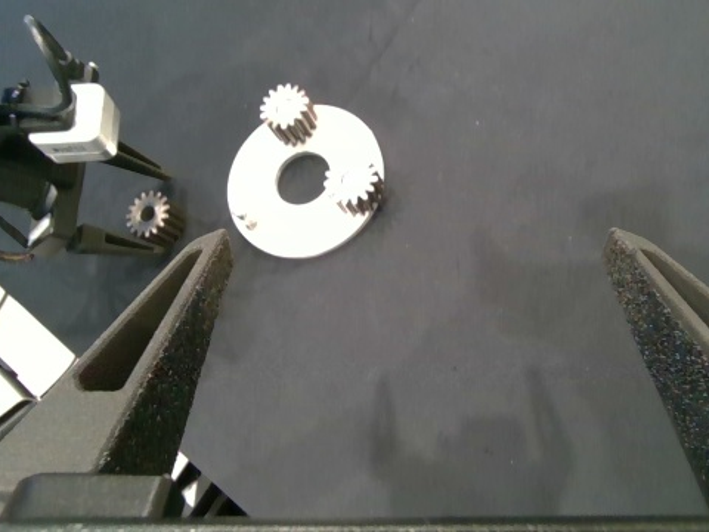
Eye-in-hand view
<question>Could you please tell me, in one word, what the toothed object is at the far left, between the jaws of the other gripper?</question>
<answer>Gear</answer>
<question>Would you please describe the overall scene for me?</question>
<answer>The view looks down on a dark surface between two dark gripper fingers at the edges of the picture. A pale metal ring-shaped plate holds two small gears, and a third gear sits between the jaws of another robot gripper on the left.</answer>
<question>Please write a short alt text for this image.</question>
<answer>A robot's wrist view of small metal gears and a round plate with a central hole on a dark work surface.</answer>
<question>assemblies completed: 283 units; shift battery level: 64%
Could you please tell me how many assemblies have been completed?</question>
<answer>283 units</answer>
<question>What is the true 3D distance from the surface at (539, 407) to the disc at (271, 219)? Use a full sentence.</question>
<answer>Measured in 3D, the distance from the surface at (539, 407) to the disc at (271, 219) is 25 centimetres.</answer>
